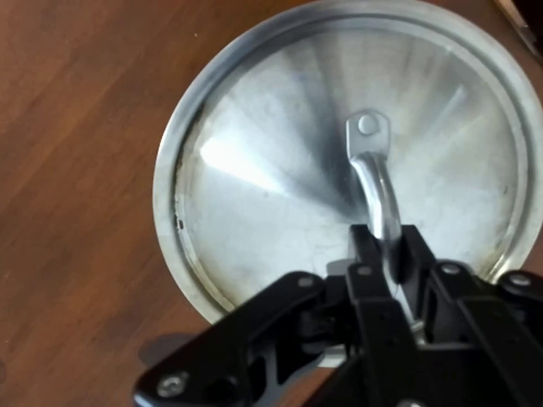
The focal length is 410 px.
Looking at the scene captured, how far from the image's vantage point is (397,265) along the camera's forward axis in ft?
0.505

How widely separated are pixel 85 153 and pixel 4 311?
0.110 meters

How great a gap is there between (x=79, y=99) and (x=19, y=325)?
0.462 feet

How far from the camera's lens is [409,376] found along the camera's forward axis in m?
0.074

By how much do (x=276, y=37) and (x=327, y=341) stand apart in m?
0.121

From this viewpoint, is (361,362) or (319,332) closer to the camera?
(361,362)

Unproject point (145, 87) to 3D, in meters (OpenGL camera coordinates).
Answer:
(-0.060, 0.056, -0.206)

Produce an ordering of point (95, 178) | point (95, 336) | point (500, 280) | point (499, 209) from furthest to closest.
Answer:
point (95, 336)
point (95, 178)
point (499, 209)
point (500, 280)

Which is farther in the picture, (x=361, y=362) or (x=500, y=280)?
(x=500, y=280)

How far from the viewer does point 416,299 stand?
13.7 centimetres

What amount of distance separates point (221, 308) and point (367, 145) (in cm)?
10.3

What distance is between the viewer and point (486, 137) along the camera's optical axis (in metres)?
0.181

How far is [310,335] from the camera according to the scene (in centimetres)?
12.0

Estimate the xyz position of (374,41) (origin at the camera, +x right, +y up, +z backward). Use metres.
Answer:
(0.043, 0.068, -0.172)

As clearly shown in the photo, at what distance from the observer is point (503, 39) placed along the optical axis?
8.14 inches

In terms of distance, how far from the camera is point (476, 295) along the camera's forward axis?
104mm

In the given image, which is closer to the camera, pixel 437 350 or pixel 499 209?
pixel 437 350

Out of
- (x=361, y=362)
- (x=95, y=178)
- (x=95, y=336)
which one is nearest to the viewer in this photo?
(x=361, y=362)

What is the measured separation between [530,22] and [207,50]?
0.169m

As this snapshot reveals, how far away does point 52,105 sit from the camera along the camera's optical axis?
0.687 feet

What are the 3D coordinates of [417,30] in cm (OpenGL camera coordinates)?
(6.1, 7.2, -16.9)

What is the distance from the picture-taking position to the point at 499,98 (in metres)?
0.176

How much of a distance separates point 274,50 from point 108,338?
198mm
